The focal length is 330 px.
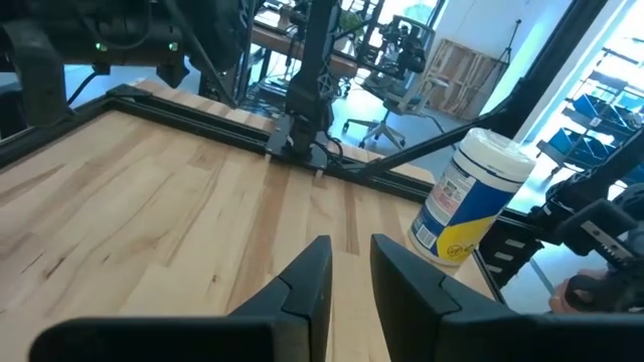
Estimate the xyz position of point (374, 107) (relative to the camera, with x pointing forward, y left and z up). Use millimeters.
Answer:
(3752, -584, 887)

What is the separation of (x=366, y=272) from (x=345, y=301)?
70mm

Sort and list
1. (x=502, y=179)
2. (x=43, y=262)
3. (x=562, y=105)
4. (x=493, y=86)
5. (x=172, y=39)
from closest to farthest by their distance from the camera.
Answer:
(x=172, y=39) < (x=43, y=262) < (x=502, y=179) < (x=562, y=105) < (x=493, y=86)

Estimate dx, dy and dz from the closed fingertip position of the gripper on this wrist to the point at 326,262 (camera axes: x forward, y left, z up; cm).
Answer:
(-2.7, 0.9, -0.1)

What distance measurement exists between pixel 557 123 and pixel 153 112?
4.574 metres

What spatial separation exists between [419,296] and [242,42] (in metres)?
0.349

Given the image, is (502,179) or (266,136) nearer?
(502,179)

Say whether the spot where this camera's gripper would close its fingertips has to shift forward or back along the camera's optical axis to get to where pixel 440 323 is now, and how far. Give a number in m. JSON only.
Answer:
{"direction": "back", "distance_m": 0.052}

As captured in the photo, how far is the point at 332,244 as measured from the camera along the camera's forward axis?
1.638ft

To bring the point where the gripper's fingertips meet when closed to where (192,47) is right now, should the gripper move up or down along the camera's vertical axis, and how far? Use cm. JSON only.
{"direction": "up", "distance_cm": 15.1}

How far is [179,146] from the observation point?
582mm

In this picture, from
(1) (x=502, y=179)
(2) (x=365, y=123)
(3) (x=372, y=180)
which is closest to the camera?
(1) (x=502, y=179)

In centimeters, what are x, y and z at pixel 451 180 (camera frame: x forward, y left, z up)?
(50.0, -19.5, 0.6)

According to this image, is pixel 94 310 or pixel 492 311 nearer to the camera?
pixel 492 311

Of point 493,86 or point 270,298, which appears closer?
point 270,298

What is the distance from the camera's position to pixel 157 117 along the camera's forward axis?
2.028ft

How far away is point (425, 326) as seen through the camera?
0.210ft

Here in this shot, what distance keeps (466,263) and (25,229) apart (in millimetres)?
625

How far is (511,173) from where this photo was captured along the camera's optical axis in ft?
1.478

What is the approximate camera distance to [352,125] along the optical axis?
3422 millimetres

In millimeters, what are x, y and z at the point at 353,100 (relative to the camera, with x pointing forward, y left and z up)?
(3836, -348, 989)

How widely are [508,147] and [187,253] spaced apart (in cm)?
46.5

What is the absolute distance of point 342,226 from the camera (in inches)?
21.40

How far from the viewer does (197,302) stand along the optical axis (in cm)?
34.8

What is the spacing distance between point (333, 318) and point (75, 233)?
0.312m

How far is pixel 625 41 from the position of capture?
364.4 cm

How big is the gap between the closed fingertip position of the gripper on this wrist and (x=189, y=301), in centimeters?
30.1
